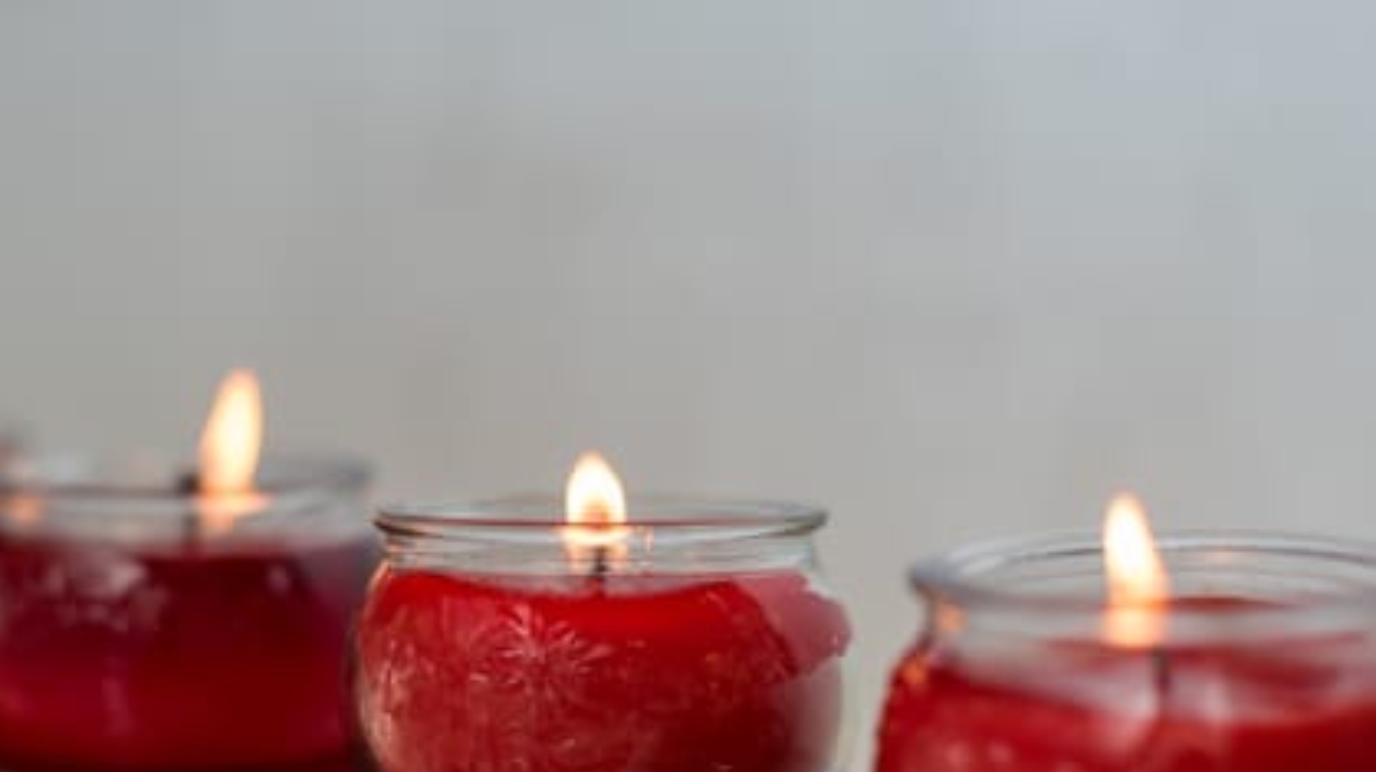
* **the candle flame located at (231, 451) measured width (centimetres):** 0.9
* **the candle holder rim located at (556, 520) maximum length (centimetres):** 6.1
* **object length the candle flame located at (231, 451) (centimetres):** 2.4
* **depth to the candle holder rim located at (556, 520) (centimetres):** 52.1
